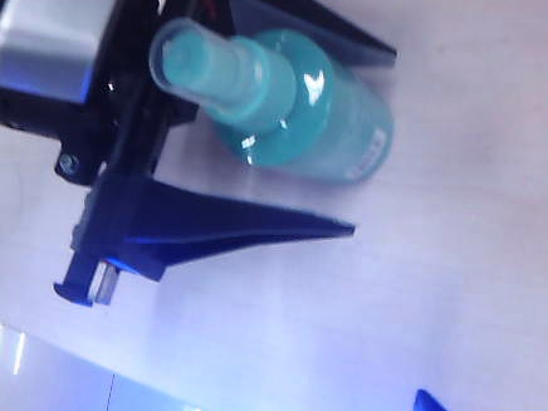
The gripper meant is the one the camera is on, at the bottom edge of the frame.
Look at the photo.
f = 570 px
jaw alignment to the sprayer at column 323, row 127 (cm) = 3.1 to the right, then 0.1 up
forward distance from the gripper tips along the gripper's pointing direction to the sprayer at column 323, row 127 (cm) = 10.3
